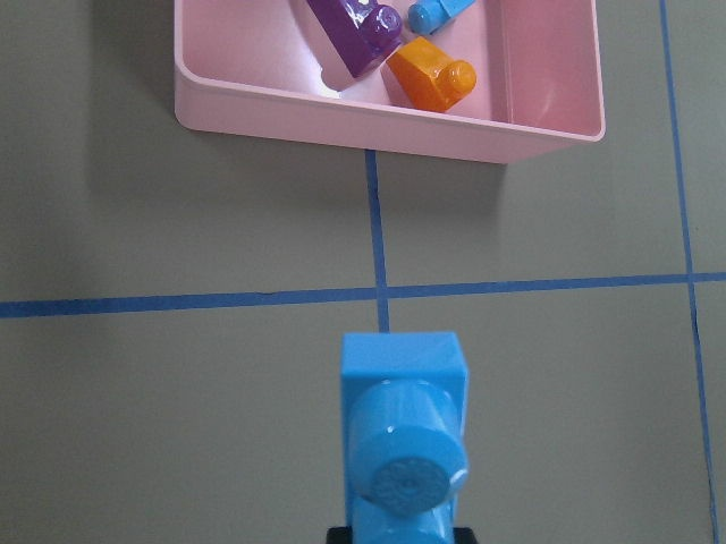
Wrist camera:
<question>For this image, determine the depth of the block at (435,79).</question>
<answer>Somewhere near 42.7 centimeters.</answer>
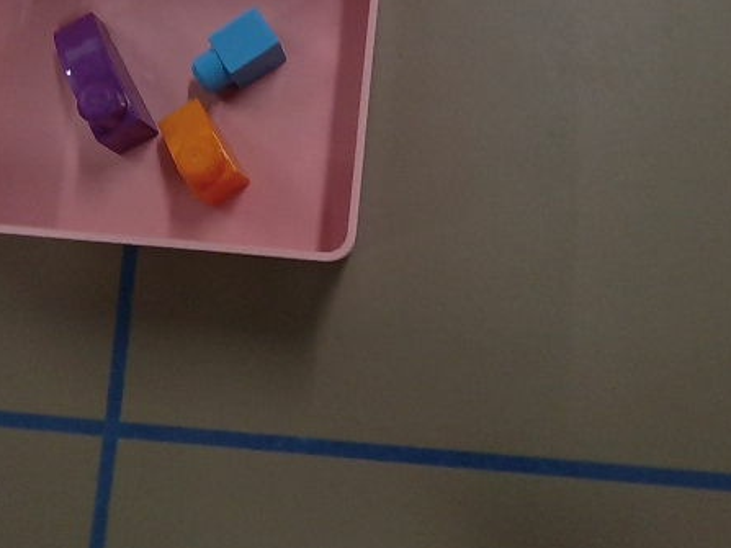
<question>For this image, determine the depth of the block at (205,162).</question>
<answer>Somewhere near 45.9 centimeters.</answer>
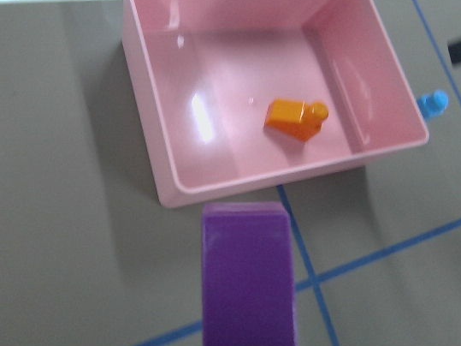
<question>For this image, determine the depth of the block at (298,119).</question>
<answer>Somewhere near 49.8 centimeters.</answer>
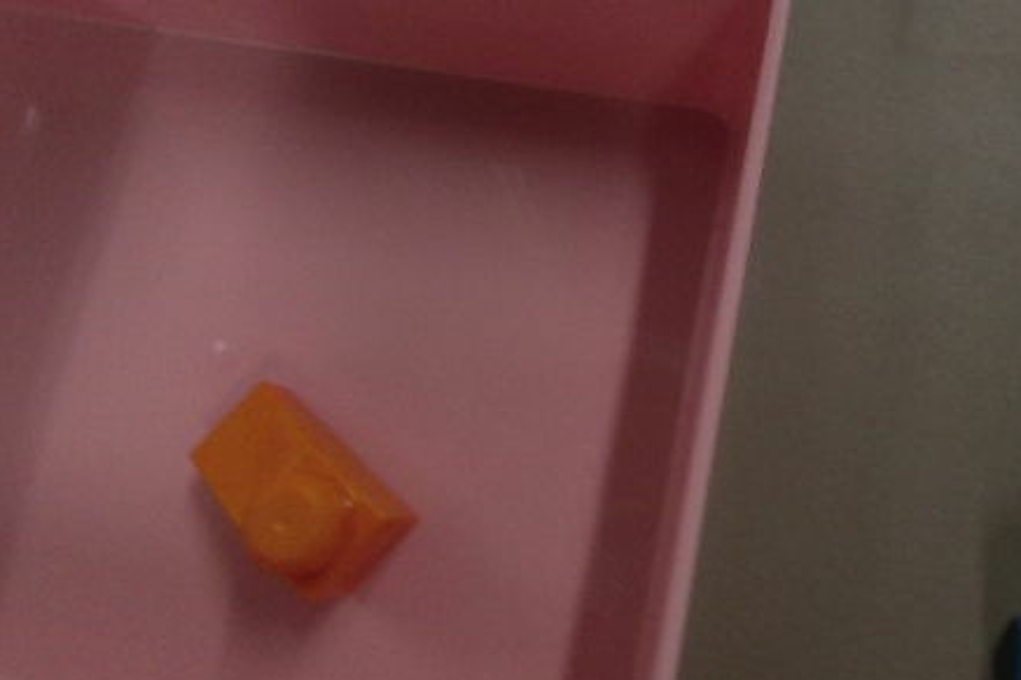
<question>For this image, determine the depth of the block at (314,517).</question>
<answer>Somewhere near 30.3 centimeters.</answer>
